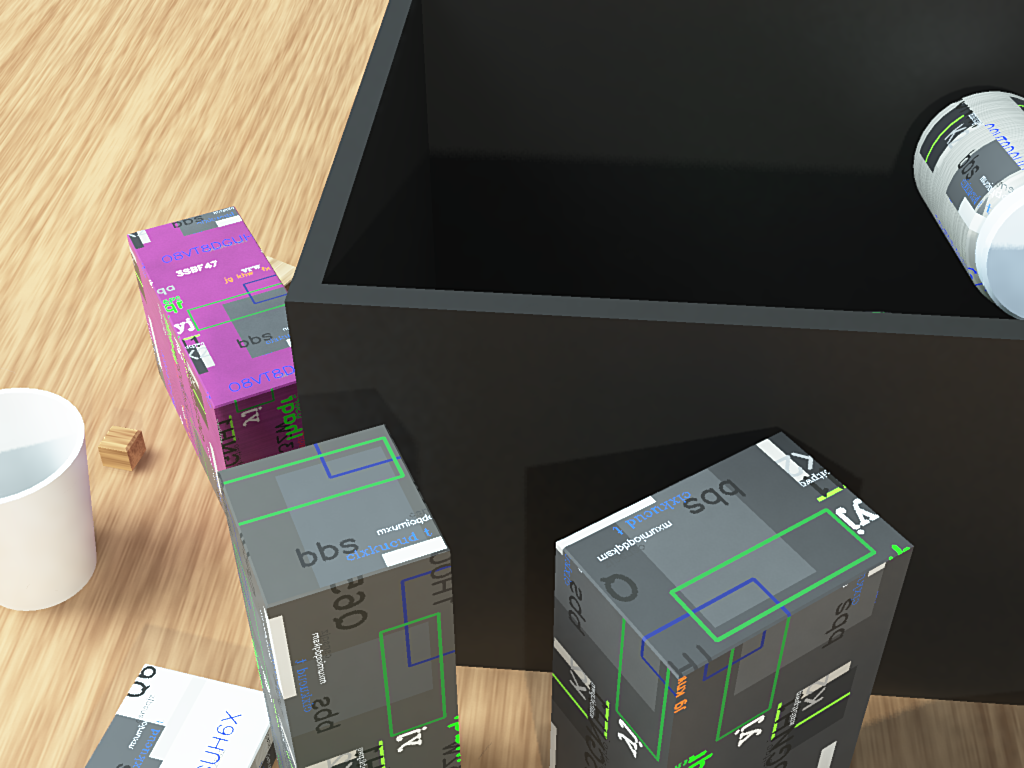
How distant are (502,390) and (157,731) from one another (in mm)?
224

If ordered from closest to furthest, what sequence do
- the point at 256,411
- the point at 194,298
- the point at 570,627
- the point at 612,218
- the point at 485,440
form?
the point at 570,627 → the point at 485,440 → the point at 256,411 → the point at 194,298 → the point at 612,218

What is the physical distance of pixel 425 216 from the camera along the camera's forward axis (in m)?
0.80

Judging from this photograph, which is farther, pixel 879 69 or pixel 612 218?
pixel 612 218

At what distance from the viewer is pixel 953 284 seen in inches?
32.58

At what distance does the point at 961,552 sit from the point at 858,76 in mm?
297

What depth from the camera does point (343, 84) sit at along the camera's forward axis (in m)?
1.08

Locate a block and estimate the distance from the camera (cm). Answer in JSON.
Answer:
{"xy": [122, 448], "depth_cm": 74.0}

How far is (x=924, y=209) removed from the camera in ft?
2.60

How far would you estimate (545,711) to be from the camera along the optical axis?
2.072ft

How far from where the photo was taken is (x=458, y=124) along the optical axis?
0.78 meters

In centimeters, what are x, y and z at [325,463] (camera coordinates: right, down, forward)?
(-6.7, 2.8, 47.9)

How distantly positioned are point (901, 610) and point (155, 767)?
1.095 ft

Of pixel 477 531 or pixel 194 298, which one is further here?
pixel 194 298

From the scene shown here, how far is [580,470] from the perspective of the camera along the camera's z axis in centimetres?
55.6

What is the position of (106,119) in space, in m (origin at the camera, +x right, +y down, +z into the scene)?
(-0.314, -0.205, 1.039)

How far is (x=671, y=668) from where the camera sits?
1.443 ft

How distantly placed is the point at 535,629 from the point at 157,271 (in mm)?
281
